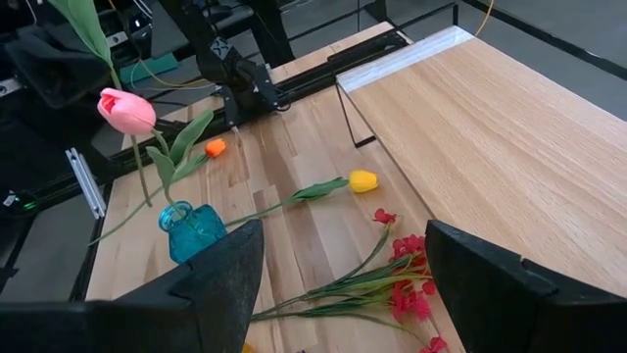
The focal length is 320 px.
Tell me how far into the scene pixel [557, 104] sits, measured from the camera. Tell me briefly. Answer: It's roughly 324 millimetres from the lens.
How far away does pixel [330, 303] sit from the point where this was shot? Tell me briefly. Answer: Its depth is about 406 millimetres.
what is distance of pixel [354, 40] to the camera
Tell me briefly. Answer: 836 millimetres, roughly.
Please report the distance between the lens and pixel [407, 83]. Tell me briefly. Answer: 418 millimetres or so.
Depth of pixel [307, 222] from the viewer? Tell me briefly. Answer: I'd estimate 504 millimetres.
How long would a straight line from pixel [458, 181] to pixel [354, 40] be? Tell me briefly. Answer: It's about 650 millimetres.
